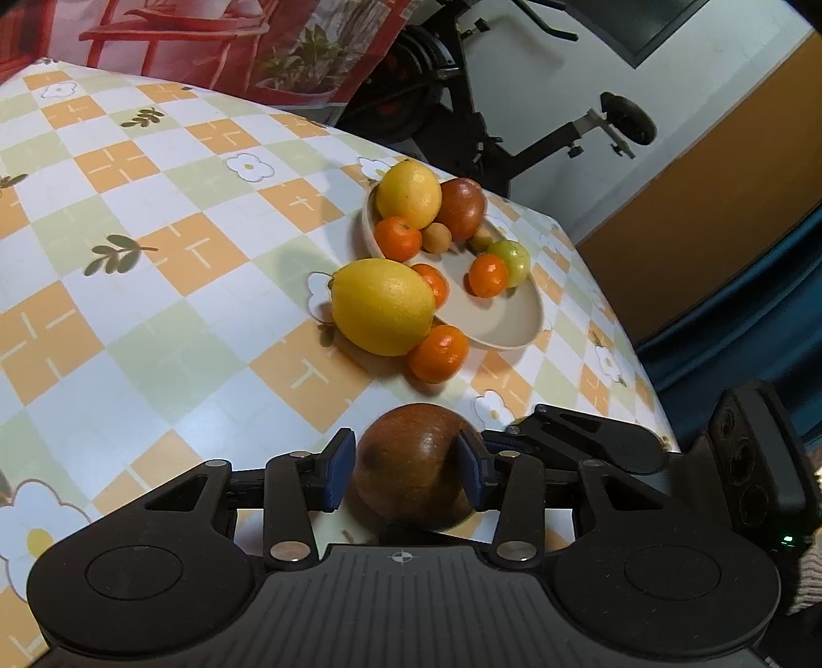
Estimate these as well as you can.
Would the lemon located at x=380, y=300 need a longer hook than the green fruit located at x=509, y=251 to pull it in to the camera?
no
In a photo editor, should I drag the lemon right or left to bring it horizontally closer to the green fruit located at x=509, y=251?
right
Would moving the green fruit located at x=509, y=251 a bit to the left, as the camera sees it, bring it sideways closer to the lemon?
yes
